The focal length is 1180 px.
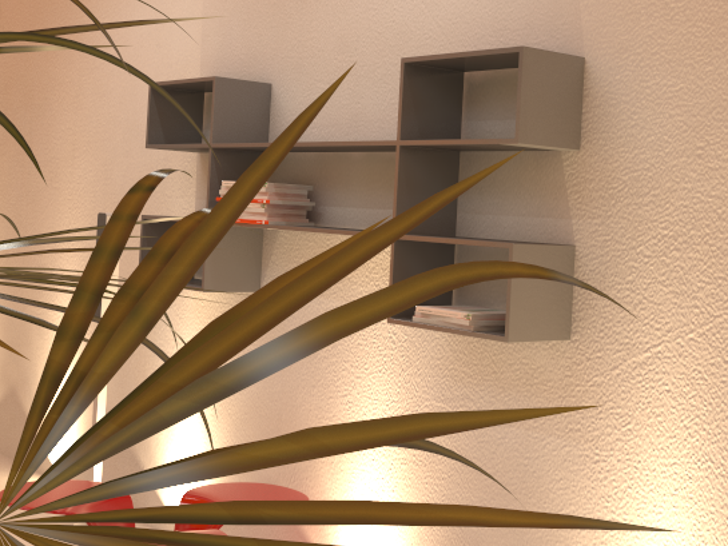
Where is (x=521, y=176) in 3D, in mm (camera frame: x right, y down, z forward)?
(461, -282, 3462)

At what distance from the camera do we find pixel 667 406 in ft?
10.1

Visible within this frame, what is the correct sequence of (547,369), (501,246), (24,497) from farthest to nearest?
1. (547,369)
2. (501,246)
3. (24,497)

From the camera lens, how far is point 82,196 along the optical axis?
5627 millimetres

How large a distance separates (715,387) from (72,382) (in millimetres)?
2191

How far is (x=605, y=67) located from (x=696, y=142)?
367 mm

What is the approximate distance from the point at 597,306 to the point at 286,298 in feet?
7.26

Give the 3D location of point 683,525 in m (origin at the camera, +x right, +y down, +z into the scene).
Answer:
(0.80, 0.63, 3.04)

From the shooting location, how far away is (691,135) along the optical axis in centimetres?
301

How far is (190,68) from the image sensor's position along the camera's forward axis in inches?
193

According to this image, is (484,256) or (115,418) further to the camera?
(484,256)

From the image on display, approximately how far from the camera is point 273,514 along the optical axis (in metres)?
1.07

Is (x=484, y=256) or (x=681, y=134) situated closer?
(x=681, y=134)

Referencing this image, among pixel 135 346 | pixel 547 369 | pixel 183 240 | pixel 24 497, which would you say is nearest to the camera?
pixel 24 497

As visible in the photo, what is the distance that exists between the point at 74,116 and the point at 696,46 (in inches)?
139

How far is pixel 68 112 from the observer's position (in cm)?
576

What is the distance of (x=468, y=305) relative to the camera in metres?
3.63

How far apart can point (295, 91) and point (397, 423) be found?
3.34 meters

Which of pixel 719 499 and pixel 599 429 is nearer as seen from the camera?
pixel 719 499

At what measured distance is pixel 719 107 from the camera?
2.95 m

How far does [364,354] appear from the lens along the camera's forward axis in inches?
158

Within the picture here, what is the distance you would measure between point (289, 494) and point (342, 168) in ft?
3.65

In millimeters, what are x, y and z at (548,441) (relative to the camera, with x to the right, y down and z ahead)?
(519, 471, 3385)
